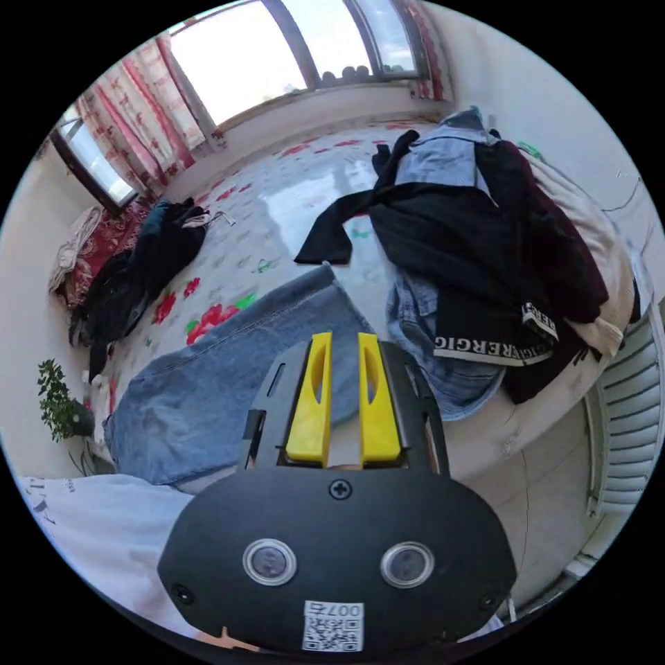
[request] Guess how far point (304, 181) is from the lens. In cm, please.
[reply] 71.0 cm
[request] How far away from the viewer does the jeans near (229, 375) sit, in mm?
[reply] 399 mm
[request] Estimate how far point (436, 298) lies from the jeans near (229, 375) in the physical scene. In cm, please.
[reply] 44.1 cm
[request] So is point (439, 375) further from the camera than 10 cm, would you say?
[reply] yes
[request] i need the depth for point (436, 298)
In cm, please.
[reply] 28.3 cm
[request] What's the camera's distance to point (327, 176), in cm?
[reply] 68.4 cm
